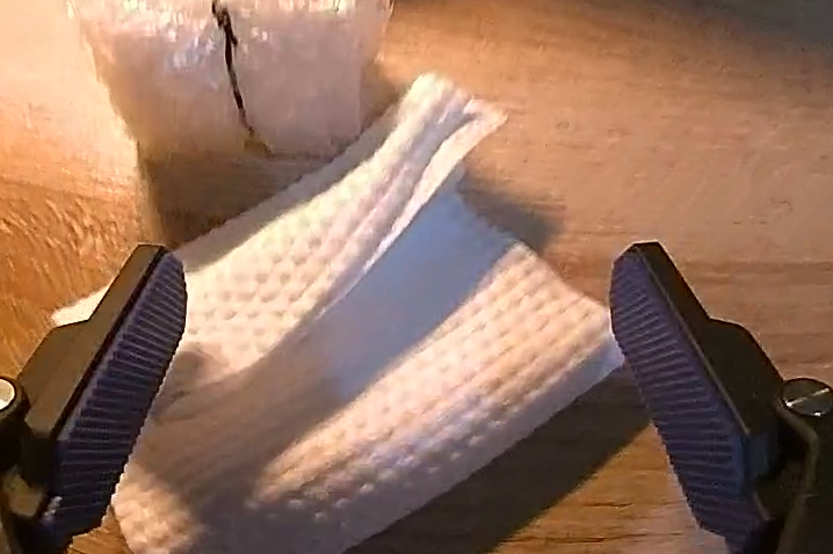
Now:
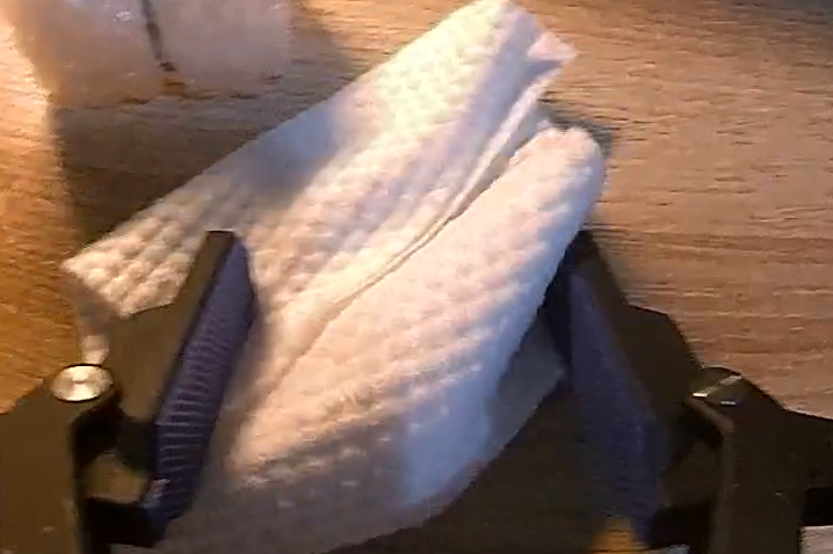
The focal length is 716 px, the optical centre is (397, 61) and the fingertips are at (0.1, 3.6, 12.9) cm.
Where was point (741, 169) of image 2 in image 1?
[759, 202]
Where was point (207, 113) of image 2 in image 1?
[283, 170]
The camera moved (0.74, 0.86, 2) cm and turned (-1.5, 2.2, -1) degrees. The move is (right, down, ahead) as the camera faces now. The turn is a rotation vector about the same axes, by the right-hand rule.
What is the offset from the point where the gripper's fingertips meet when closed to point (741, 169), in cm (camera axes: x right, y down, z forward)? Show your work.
Match in image 1: (759, 202)
Lens distortion: too large to triangulate
Estimated depth ~ 14.1 cm
Right of the camera ~ 7.4 cm
Down from the camera ~ 2.3 cm
Offset = (right, down, depth) - fingertips = (7.4, 2.3, 14.1) - (0.1, 3.6, 12.9) = (7.3, -1.3, 1.2) cm
Between the fingers? no
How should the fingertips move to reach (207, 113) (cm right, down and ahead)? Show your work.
Match in image 1: (283, 170)
Lens distortion: too large to triangulate
Estimated depth ~ 15.3 cm
Right of the camera = (x - centre x) * depth / focal length = (207 - 397) * 15.3 / 716 = -4.1 cm
Down from the camera = (y - centre y) * depth / focal length = (113 - 61) * 15.3 / 716 = 1.1 cm
Offset = (right, down, depth) - fingertips = (-4.1, 1.1, 15.3) - (0.1, 3.6, 12.9) = (-4.2, -2.5, 2.4) cm
Between the fingers? no
